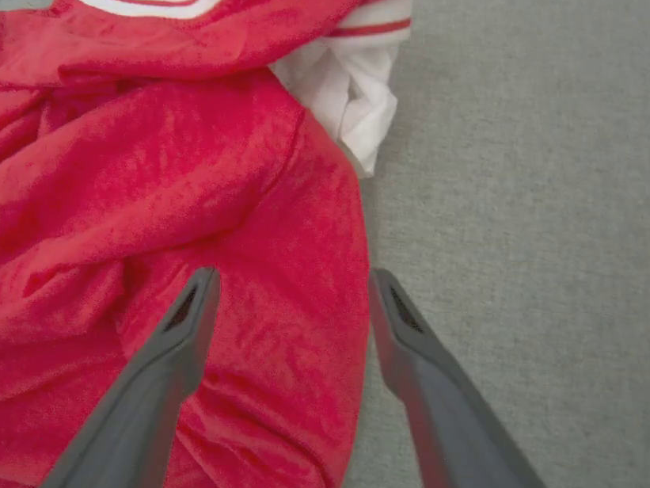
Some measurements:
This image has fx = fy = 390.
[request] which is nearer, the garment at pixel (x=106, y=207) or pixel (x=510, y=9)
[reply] the garment at pixel (x=106, y=207)
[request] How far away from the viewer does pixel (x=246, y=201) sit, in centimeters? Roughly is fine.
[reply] ~15 centimeters
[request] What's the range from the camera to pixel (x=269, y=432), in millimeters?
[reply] ~148 millimeters
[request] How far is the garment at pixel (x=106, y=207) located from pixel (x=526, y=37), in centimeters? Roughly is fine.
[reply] ~23 centimeters
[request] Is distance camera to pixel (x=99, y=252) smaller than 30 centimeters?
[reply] yes
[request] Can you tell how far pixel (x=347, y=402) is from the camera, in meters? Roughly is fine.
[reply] ~0.15 meters
